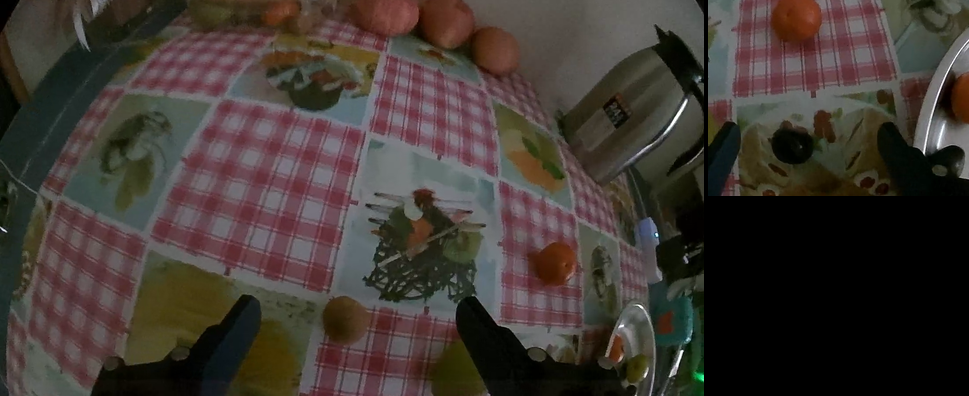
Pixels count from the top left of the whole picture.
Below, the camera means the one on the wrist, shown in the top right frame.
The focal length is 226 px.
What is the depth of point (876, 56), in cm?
16.2
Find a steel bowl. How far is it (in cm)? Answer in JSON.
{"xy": [955, 49], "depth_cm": 12.2}
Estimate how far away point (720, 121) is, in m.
0.158
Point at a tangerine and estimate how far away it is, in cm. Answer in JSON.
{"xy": [796, 17], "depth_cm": 15.1}
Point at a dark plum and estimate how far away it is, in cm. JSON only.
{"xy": [791, 145], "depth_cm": 12.6}
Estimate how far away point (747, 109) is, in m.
0.159
